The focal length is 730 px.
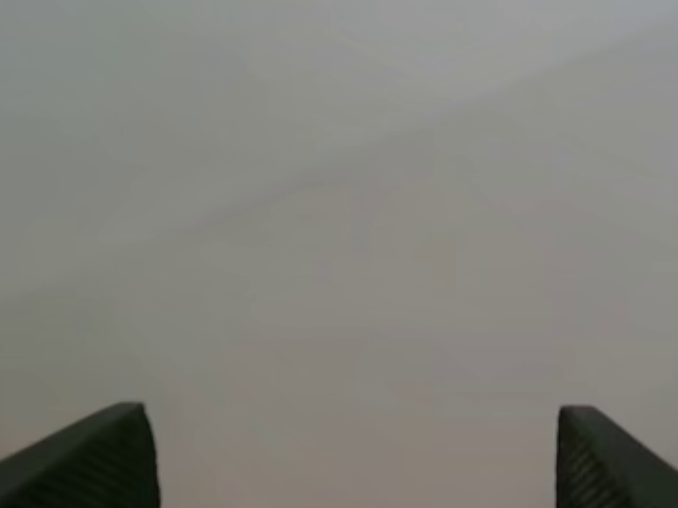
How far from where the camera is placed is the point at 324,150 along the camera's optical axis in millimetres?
395

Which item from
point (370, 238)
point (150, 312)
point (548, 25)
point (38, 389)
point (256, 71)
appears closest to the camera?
point (548, 25)

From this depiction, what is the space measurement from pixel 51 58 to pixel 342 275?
190 millimetres

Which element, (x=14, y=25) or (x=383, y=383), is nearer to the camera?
(x=14, y=25)

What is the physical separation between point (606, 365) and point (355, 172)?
206 millimetres

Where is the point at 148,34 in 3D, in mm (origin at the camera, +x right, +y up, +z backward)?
(-93, 109, -372)

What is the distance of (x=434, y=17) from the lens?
0.354m

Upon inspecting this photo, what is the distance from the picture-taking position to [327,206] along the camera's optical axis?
1.351ft

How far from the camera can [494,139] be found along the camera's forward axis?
383mm

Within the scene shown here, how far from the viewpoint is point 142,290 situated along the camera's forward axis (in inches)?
17.73

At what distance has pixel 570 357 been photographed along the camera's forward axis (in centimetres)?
44.9

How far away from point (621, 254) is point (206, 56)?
0.256m

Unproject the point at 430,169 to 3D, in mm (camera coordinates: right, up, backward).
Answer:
(51, 47, -394)

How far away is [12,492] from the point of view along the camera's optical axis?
85 mm

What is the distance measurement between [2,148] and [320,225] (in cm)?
17.3

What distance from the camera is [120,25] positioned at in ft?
1.216

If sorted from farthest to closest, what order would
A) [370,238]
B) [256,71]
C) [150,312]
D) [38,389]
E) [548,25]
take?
[38,389]
[150,312]
[370,238]
[256,71]
[548,25]

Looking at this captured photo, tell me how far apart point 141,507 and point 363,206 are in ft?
1.000

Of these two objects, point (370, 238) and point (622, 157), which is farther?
point (370, 238)

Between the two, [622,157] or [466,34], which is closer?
[466,34]

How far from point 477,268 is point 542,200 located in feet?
0.185

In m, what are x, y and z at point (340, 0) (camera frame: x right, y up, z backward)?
(0.002, 0.124, -0.355)

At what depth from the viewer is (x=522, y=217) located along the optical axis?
0.404m
